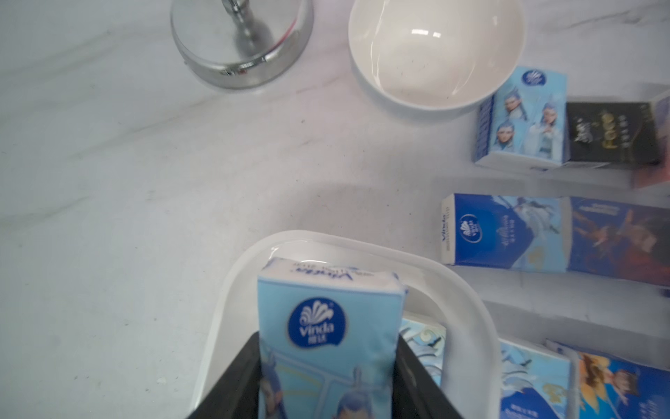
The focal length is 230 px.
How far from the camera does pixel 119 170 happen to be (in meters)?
0.237

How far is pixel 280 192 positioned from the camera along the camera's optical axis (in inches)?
8.61

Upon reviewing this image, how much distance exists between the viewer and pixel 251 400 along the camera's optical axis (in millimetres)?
74

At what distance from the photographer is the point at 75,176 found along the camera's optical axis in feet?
0.787

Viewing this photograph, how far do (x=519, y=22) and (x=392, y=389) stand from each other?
0.875 feet

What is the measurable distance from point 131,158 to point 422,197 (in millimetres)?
287

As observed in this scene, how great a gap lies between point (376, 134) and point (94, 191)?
0.284 m

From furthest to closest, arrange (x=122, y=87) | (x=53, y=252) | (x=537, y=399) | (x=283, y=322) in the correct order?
(x=122, y=87)
(x=53, y=252)
(x=537, y=399)
(x=283, y=322)

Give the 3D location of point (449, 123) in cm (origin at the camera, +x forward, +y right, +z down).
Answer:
(21.7, 11.4, -7.5)

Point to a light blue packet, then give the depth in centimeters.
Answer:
(326,300), 7.1 centimeters

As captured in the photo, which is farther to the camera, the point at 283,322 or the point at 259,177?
the point at 259,177

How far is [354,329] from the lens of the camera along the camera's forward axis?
71 mm

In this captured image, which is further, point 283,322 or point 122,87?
point 122,87

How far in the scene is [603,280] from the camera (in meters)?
0.185

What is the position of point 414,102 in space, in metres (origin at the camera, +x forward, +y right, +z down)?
(0.222, 0.083, -0.095)

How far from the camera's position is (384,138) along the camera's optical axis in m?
0.220

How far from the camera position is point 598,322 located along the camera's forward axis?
0.180 meters

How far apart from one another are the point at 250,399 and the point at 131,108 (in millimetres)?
299
